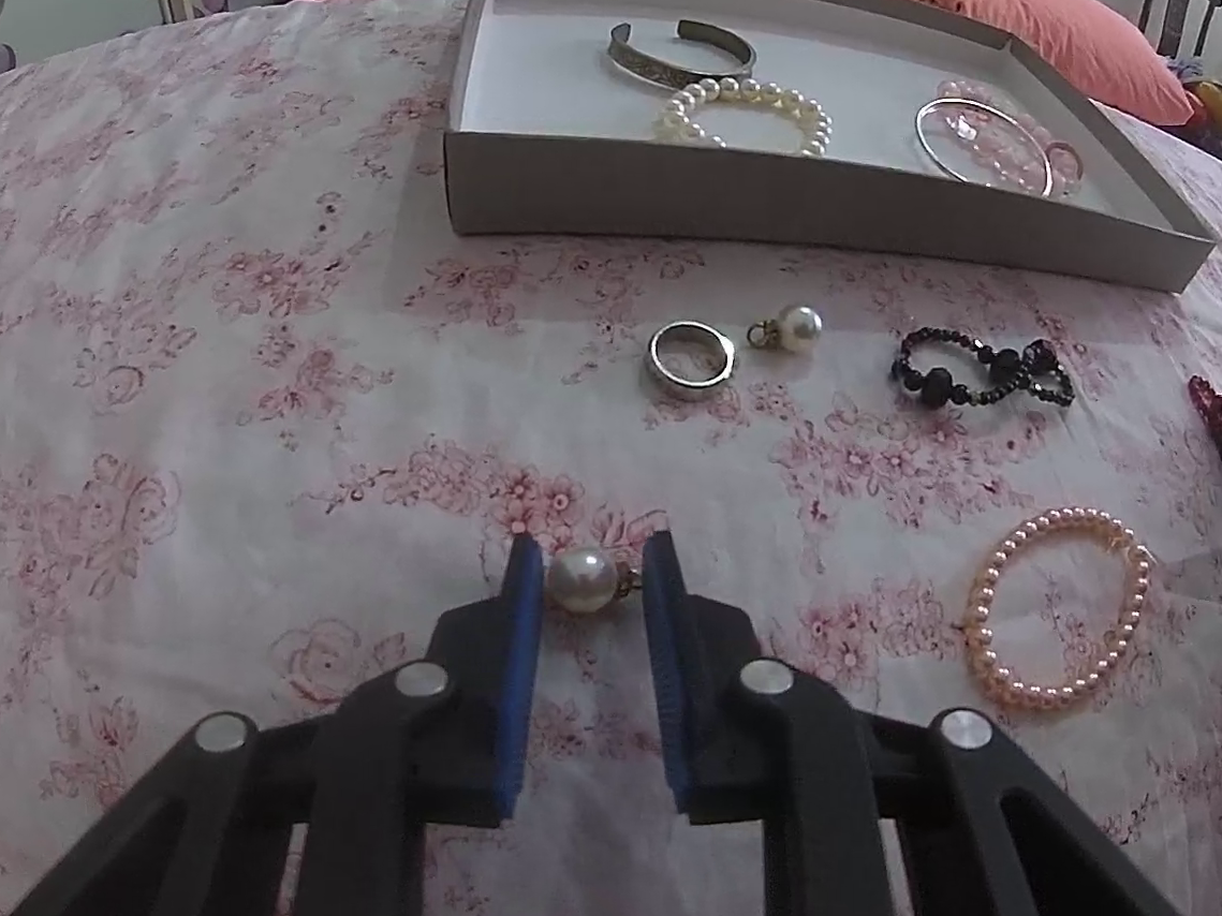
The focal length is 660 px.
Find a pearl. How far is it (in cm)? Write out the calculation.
Pixel: (586, 573)
Endpoints: (582, 547), (582, 615)
Size in the image = 615 - 547 = 68 px
Real size ≈ 1.3 cm
Depth = focal length · real size / size in the image = 660 · 1.3 / 68 = 12.6 cm
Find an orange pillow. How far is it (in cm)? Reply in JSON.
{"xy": [1075, 30], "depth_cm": 87.3}
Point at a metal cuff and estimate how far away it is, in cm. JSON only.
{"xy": [663, 74], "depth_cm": 24.7}
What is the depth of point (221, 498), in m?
0.13
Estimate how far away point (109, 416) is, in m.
0.14
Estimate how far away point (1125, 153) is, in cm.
24.3
